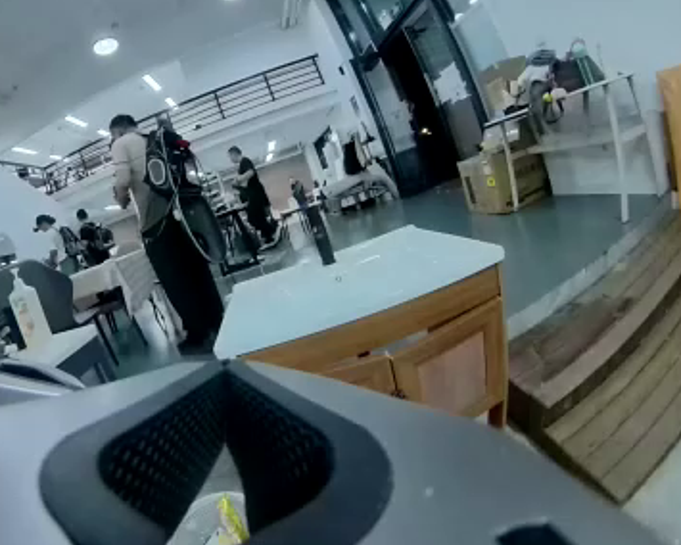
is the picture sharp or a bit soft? a bit soft
Measure point 384,60 to the cabinet doors @ 449,354, straight line. Measure in inches. Reply in plain English. Somewhere around 197.0 inches.
Tell me if point 160,212 is beyond 30 inches from the camera. Write 1 for yes and 0 for no. 1
How far into the scene is point 150,473, counting from the camera (inches)? Reply in plain English. That's 2.5 inches.
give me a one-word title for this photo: workshop
camera to the cabinet doors @ 449,354 distance pls
Measure in inches. Reply in plain English. 25.6 inches.
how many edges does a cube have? 12 edges
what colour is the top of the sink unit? white
